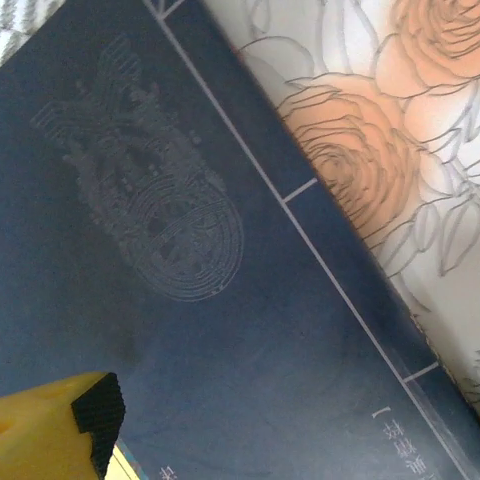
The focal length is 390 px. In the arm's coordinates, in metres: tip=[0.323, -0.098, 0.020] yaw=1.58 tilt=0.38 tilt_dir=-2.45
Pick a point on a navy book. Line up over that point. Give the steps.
Navy book: at (174, 251)
Where the gripper would land: (307, 373)
Offset right in the picture: about -0.035 m
Offset up in the picture: about 0.031 m
Picture right, in the arm's axes = (cos(yaw), sin(yaw)) = (cos(1.58), sin(1.58)) = (-0.009, 1.000)
Picture up, in the arm's axes = (-sin(yaw), cos(yaw)) = (-1.000, -0.009)
Move = offset right * picture right + offset up * picture up = -0.035 * (-0.009, 1.000) + 0.031 * (-1.000, -0.009) = (-0.031, -0.035) m
New position = tip + move = (0.323, -0.098) + (-0.031, -0.035) = (0.292, -0.133) m
Distance to move = sqrt((-0.031)^2 + (-0.035)^2) = 0.047 m
Lined up to begin with (within 0.02 m)? 0.047 >= 0.02, so no
